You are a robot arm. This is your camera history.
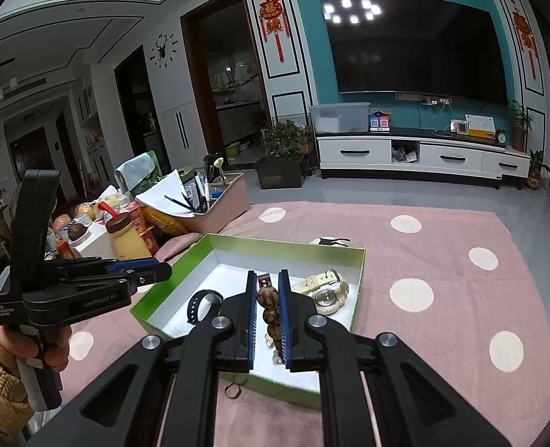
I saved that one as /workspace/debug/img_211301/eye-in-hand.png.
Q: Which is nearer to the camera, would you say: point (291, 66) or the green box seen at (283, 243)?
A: the green box seen at (283, 243)
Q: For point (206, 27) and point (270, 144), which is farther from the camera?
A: point (206, 27)
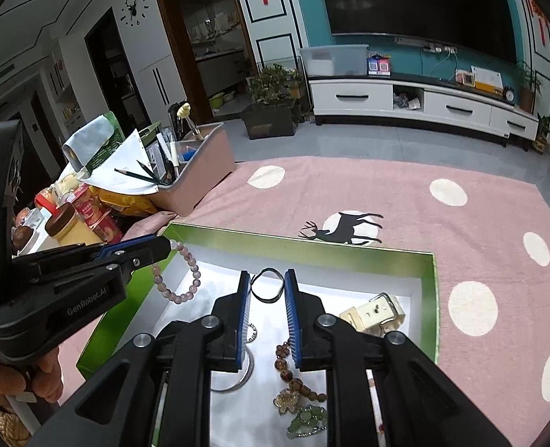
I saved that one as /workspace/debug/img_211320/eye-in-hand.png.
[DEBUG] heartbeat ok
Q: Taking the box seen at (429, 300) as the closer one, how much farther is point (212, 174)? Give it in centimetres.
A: 28 cm
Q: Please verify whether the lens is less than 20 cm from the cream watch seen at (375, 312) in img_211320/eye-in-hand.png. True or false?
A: true
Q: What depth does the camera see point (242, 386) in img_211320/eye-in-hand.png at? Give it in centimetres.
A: 17 cm
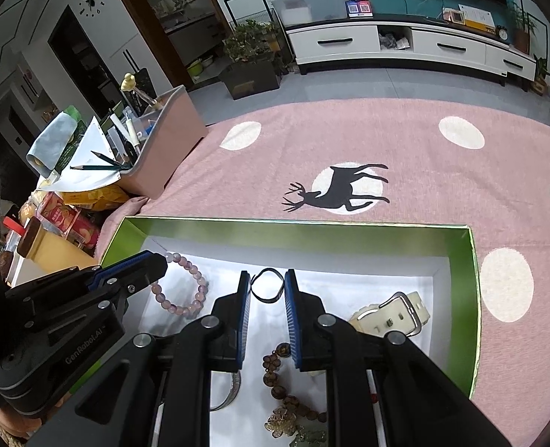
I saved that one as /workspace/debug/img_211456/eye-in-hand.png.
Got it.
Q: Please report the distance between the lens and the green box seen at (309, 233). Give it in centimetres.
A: 13 cm
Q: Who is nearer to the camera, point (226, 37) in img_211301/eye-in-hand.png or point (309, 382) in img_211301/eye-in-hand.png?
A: point (309, 382) in img_211301/eye-in-hand.png
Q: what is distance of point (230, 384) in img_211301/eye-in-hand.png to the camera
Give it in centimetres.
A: 23 cm
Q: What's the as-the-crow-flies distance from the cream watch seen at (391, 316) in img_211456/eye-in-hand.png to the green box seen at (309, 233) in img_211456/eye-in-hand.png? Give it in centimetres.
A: 7 cm
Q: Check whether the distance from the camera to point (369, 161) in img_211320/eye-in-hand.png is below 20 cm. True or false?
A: false
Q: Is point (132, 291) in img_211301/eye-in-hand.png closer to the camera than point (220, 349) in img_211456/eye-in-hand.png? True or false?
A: false
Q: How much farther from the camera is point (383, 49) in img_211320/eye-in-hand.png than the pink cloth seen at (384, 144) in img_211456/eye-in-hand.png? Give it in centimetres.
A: 101 cm
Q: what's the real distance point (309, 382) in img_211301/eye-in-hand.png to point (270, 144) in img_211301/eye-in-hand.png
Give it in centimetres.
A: 200 cm
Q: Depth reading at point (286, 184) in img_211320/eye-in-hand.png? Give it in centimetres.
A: 39 cm
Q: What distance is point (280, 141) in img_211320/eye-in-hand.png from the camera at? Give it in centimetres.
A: 157 cm
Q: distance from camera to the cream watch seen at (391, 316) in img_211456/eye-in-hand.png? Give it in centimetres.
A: 10 cm
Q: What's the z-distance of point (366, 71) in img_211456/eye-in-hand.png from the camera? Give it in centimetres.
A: 123 cm
